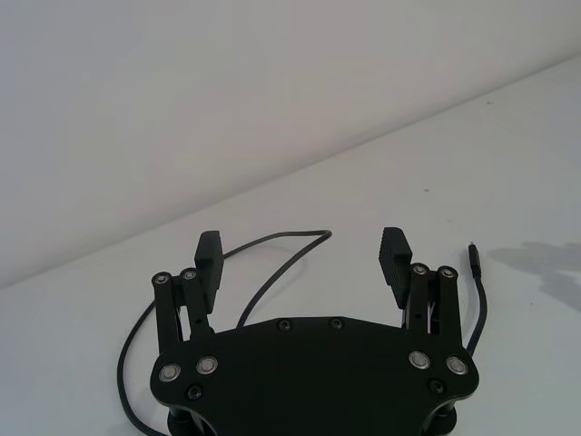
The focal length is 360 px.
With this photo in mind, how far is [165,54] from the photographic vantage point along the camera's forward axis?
393 mm

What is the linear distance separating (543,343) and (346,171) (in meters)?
0.320

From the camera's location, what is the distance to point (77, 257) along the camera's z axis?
1.587 feet

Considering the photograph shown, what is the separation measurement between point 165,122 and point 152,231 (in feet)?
0.515

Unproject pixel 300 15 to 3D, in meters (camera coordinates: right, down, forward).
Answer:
(0.014, -0.246, 0.429)

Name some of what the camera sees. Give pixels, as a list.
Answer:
- cable (481, 298)

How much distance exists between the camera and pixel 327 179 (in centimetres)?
51.1

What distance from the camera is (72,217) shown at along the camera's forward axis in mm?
456

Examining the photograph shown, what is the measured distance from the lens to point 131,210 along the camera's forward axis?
0.483 meters

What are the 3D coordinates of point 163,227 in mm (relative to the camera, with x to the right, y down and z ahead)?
(-177, 11, 502)

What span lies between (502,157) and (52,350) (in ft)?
1.887

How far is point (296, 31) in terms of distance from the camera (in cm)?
43.8

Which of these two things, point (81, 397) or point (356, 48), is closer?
point (81, 397)

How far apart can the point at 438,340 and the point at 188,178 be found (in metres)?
0.428

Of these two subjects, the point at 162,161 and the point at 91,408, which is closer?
the point at 91,408

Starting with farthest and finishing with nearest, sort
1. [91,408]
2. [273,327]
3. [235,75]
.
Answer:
[235,75] → [91,408] → [273,327]

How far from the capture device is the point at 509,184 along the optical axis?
41.8 cm

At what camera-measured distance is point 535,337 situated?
0.267 metres
